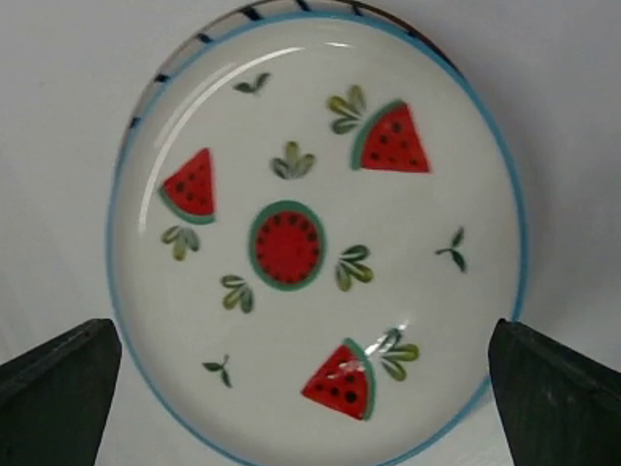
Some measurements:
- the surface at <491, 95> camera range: 10 inches
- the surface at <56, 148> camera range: 14 inches
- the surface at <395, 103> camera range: 11 inches
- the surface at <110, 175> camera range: 14 inches
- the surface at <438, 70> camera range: 11 inches
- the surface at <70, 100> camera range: 14 inches
